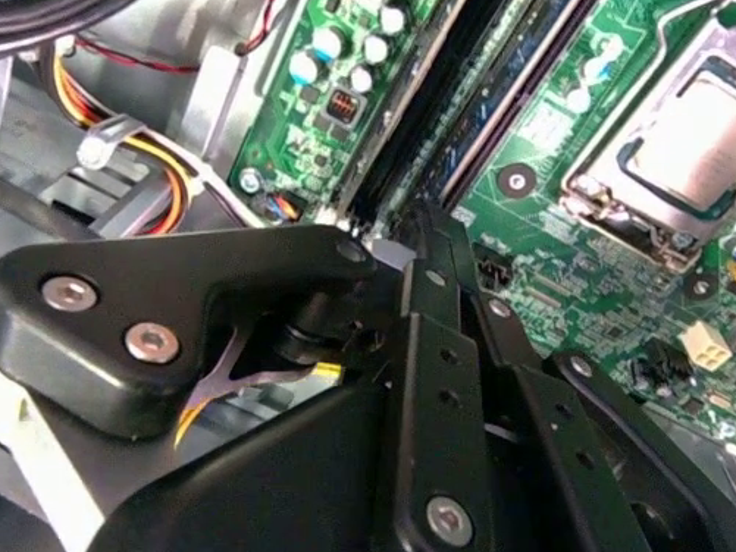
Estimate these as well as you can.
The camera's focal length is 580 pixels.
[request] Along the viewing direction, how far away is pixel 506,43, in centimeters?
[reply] 15.7 centimeters
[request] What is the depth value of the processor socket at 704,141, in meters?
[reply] 0.162 meters
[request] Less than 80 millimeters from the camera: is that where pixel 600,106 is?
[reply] no
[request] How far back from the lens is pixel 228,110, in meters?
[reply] 0.190 meters
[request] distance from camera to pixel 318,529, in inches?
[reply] 2.6 inches
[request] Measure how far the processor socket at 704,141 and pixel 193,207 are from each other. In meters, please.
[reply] 0.166 meters
